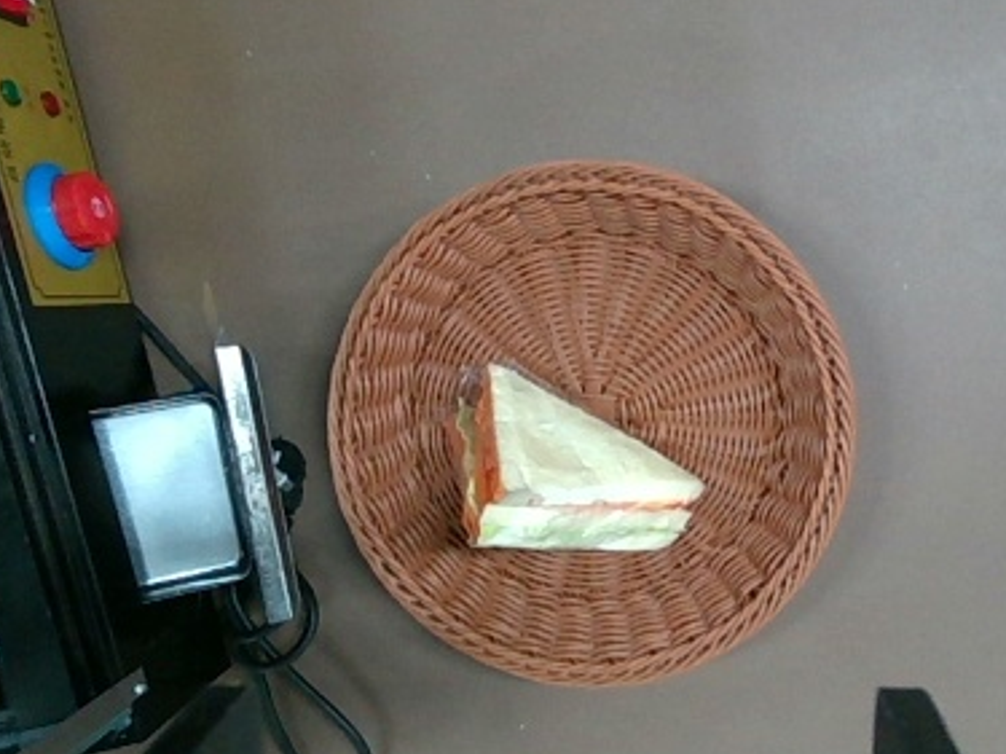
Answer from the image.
### If a lidar swept both from the same distance, which of the sandwich or the basket weave would it hit with fewer beams?
the sandwich

### To fill a windowsill from end to end, which would you need a greater number of, the basket weave or the sandwich?
the sandwich

